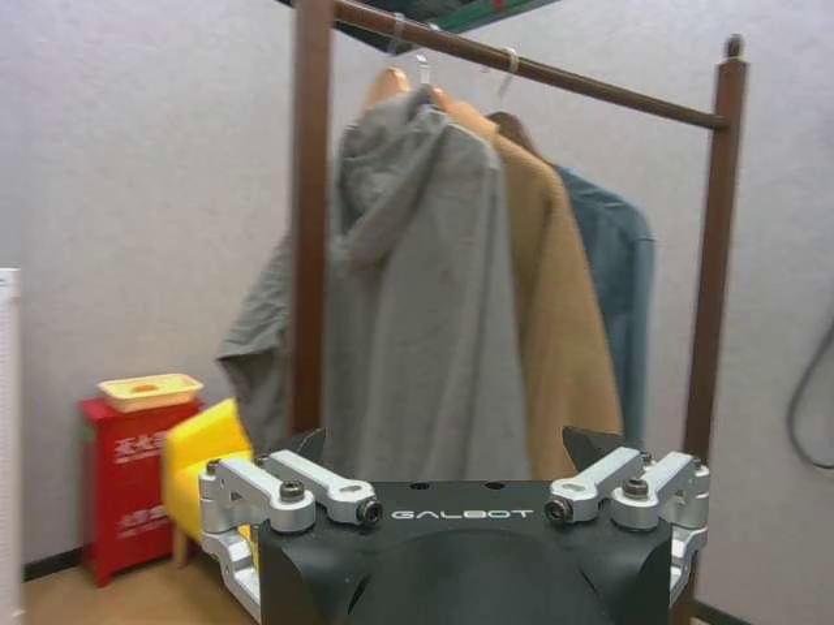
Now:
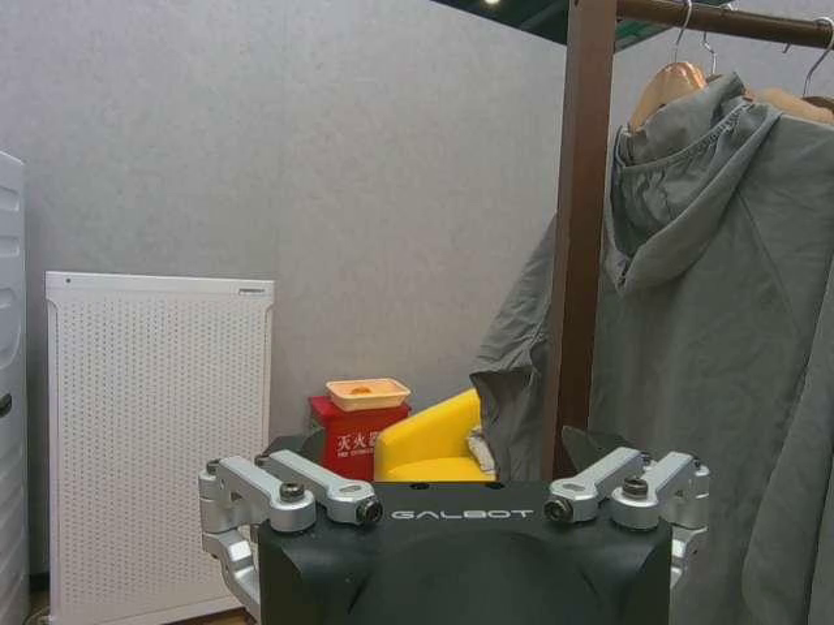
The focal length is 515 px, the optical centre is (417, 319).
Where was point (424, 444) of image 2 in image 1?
[218, 439]
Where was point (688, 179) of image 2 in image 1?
[388, 172]
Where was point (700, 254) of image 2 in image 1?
[398, 239]
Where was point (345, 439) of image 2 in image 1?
[125, 443]
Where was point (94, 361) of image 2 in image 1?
out of view
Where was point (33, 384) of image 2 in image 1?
out of view
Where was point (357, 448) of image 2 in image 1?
[140, 451]
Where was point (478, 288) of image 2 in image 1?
hidden
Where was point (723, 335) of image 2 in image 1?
[417, 309]
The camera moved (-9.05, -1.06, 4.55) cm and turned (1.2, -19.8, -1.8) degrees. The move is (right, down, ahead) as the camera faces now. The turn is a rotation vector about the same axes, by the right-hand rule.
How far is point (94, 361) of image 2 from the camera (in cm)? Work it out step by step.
In image 1: out of view, so can't triangulate
Depth ≈ 132.2 cm
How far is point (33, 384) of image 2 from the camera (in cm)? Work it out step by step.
In image 1: out of view, so can't triangulate
Depth ≈ 157.2 cm
